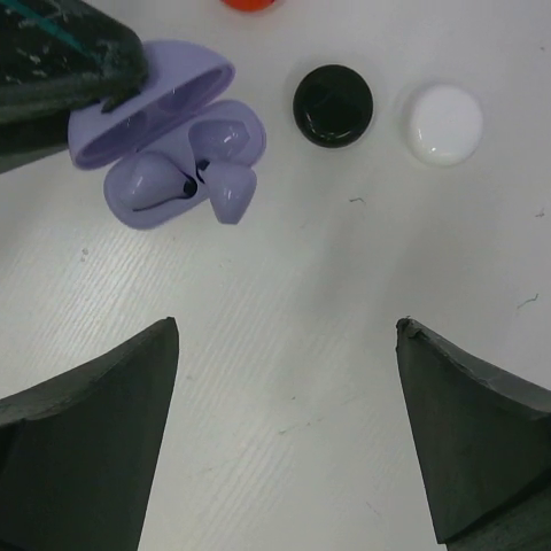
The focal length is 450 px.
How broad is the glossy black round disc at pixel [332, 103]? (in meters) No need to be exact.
Approx. 0.05 m.

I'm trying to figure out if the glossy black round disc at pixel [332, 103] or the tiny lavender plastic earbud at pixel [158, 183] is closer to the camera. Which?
The tiny lavender plastic earbud.

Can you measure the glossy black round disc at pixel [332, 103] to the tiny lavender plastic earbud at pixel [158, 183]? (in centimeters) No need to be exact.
Approx. 18 cm.

